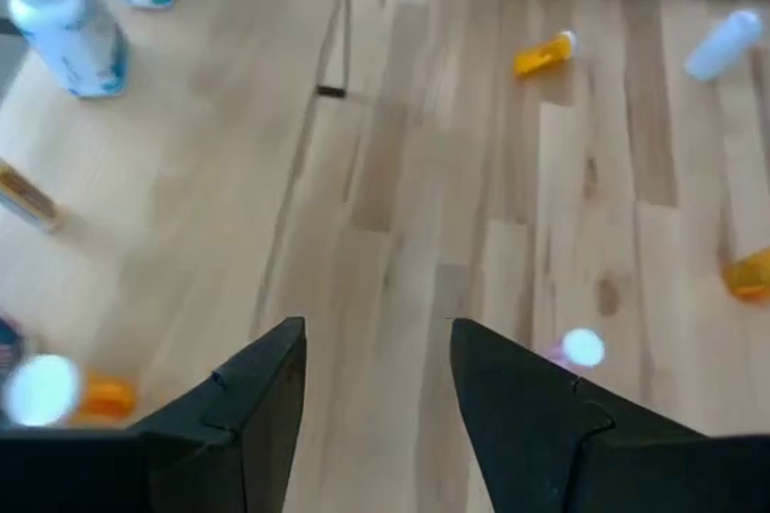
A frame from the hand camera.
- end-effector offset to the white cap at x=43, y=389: left by 12 cm, then down by 5 cm, then forward by 5 cm
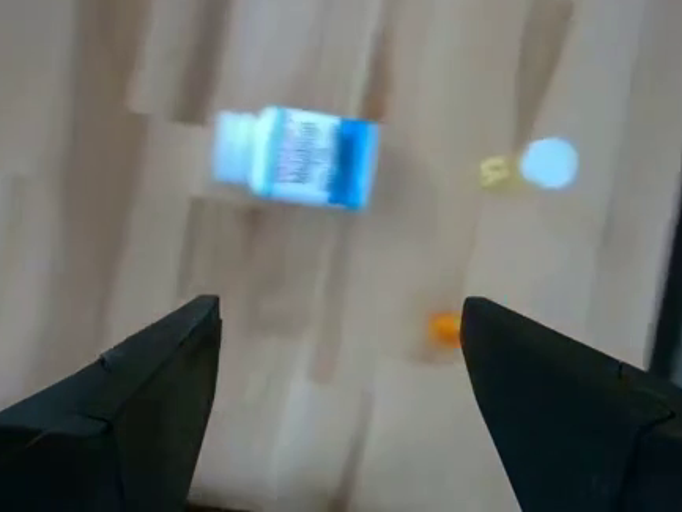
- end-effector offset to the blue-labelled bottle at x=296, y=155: left by 2 cm, then up by 0 cm, then forward by 17 cm
